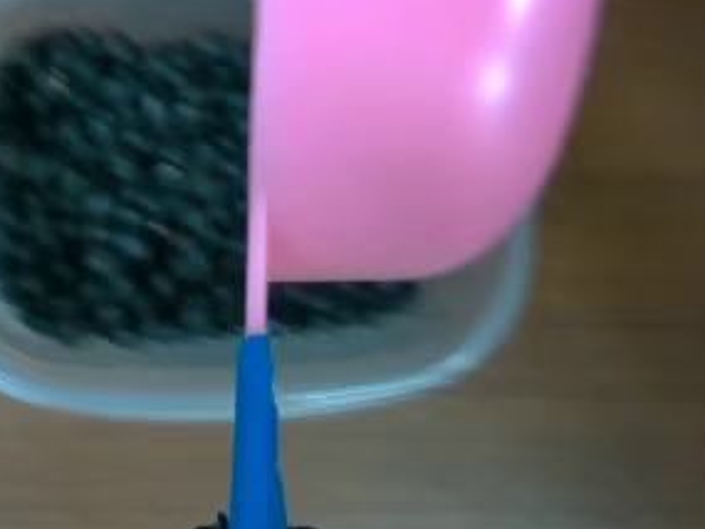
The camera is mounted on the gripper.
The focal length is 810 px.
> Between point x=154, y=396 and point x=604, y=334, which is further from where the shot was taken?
point x=604, y=334
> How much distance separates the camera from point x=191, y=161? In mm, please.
231
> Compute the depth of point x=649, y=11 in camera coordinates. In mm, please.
325
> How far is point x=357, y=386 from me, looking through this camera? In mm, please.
210
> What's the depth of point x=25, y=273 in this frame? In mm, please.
204
